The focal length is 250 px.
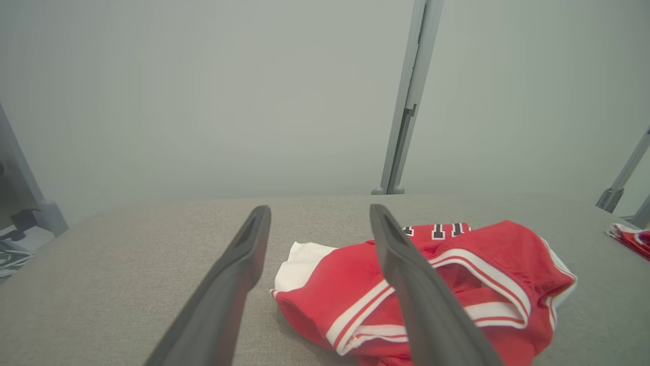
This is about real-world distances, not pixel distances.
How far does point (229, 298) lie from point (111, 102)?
0.727 meters

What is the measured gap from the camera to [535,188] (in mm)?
911

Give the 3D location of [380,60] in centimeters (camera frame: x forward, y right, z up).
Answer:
(62.8, 14.2, 34.0)

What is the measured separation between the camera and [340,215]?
0.419 metres

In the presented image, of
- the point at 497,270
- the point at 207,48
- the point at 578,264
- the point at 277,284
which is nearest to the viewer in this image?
the point at 497,270

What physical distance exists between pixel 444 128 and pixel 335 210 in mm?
518

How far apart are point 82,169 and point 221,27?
511 mm

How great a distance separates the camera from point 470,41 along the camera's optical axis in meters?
0.635

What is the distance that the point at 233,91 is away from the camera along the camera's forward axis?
23.79 inches

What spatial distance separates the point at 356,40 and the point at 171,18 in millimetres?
411

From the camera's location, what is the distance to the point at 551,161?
2.821 feet

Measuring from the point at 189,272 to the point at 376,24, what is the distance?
2.113 feet

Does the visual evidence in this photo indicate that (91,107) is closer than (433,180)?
Yes

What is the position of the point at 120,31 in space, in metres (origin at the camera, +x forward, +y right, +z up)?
(0.504, -0.433, 0.345)

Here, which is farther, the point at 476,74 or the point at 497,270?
the point at 476,74

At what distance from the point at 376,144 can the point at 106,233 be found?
64.2 cm

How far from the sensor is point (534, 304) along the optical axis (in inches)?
8.11

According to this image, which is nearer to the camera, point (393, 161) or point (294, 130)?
point (294, 130)

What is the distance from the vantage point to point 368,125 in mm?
707

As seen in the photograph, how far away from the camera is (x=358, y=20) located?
57.6 cm

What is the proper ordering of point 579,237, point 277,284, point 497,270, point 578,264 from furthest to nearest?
point 579,237, point 578,264, point 277,284, point 497,270

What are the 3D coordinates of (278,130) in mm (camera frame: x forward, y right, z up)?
(670, -125, 171)

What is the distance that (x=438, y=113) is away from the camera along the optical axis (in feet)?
2.373
